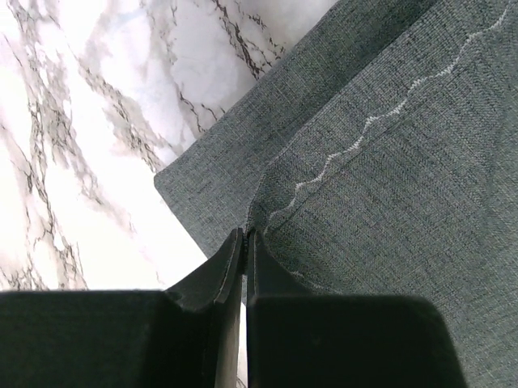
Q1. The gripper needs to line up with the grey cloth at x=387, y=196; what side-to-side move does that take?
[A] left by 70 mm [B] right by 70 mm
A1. B

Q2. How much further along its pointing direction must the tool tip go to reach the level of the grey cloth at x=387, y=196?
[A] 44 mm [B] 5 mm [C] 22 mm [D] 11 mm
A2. C

